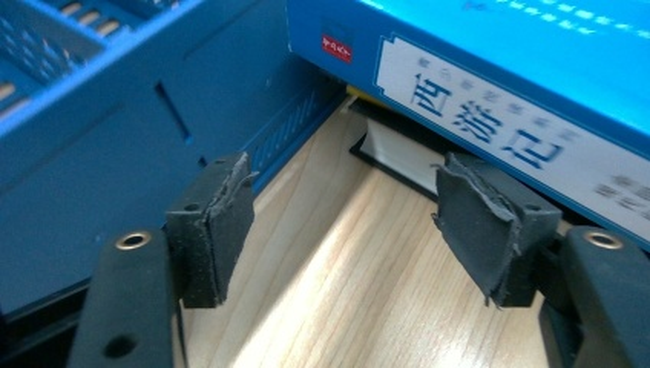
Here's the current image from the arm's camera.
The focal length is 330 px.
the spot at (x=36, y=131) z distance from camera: 7 centimeters.
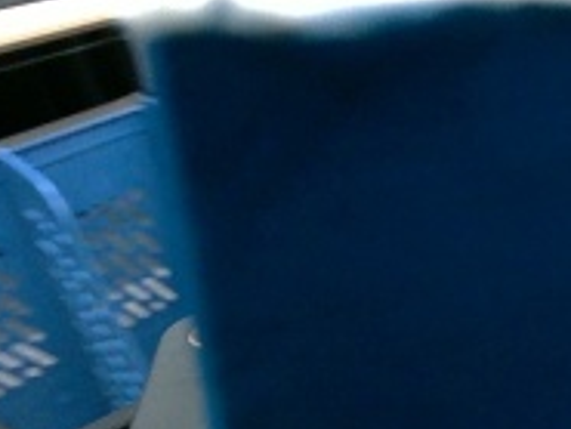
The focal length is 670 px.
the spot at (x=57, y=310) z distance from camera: 41 centimeters.
